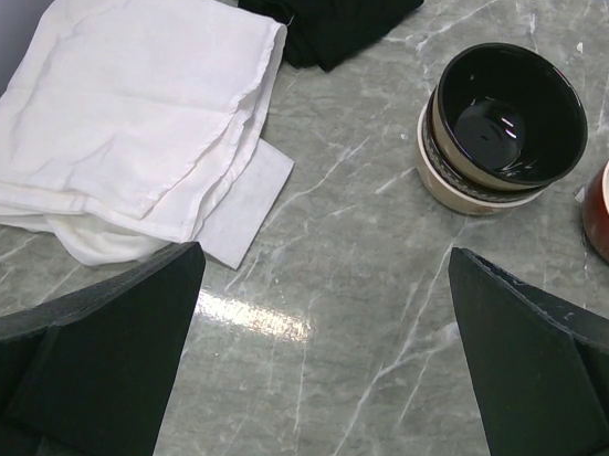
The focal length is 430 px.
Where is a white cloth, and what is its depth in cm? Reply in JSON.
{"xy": [128, 117], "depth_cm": 35.0}
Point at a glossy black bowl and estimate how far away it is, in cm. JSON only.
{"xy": [510, 120], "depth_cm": 34.2}
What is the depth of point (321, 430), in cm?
30.2
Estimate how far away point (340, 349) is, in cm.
32.6
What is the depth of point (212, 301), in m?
0.33
